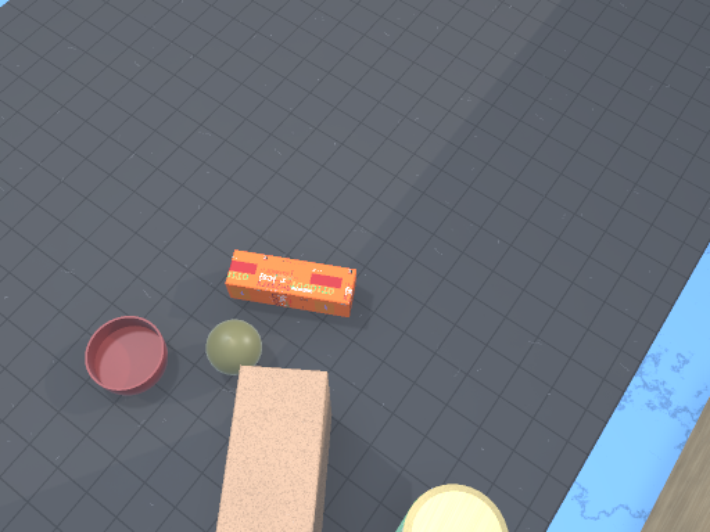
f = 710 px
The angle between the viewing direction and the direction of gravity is 25 deg.
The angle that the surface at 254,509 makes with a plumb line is 90 deg.
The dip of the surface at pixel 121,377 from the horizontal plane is 0 deg.
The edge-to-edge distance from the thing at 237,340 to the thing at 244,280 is 0.025 meters.
